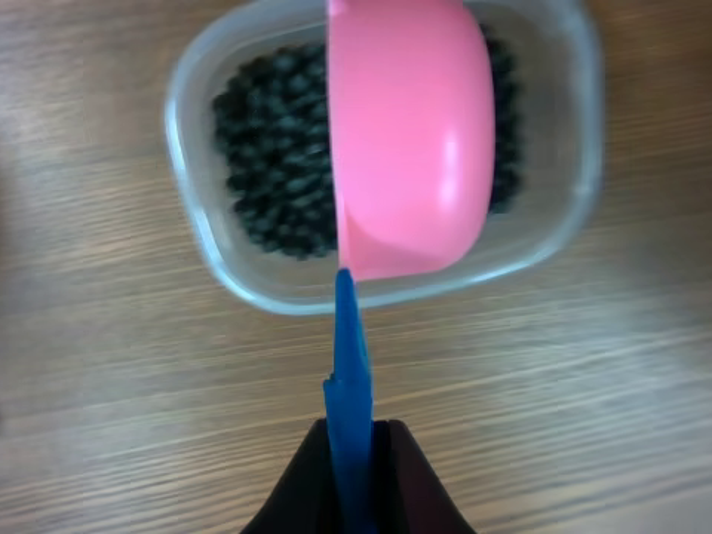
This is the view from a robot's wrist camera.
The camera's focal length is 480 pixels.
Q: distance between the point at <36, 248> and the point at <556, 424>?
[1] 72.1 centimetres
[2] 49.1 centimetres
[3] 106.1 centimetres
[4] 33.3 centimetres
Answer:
4
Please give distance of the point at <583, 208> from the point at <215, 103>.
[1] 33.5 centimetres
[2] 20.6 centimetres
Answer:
2
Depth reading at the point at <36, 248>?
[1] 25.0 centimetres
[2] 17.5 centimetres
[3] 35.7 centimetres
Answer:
1
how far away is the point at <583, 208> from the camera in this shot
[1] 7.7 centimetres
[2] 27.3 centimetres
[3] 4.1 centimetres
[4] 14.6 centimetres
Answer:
2
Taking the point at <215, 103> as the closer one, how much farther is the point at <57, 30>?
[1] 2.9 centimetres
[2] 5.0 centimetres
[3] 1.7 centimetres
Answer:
1
